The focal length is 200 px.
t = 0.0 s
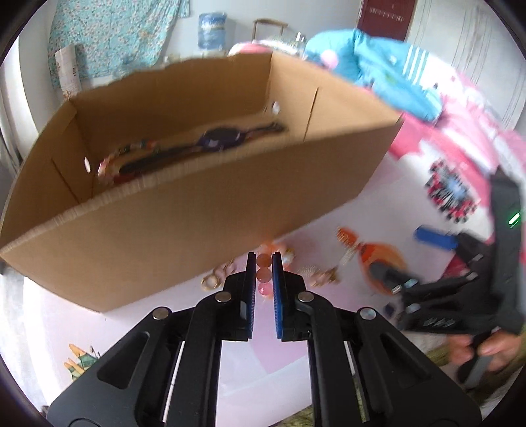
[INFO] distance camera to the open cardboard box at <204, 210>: 88 mm
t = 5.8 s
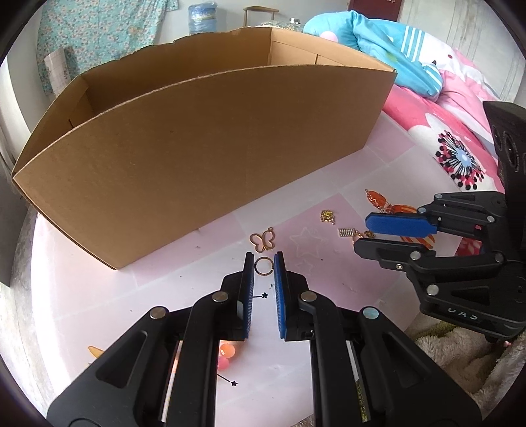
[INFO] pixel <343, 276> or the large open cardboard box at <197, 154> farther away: Pixel <343, 276>
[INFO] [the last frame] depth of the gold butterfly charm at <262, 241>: 151 mm
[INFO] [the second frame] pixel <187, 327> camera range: 58 mm
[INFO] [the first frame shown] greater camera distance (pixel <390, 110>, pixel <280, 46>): Pixel <280, 46>
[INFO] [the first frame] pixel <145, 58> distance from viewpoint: 1168 mm
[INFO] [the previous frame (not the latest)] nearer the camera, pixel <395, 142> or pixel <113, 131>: Pixel <113, 131>
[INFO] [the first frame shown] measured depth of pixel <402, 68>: 454 mm
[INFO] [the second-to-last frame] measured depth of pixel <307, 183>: 123 mm
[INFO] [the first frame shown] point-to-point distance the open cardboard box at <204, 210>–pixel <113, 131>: 248 mm
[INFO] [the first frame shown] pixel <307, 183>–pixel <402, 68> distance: 746 mm
